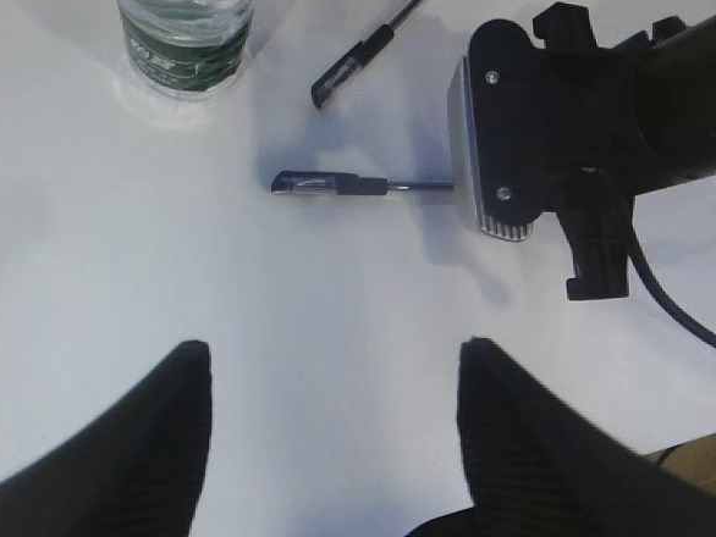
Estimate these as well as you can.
The distance from the fingertips to the bottle is 7.0 in.
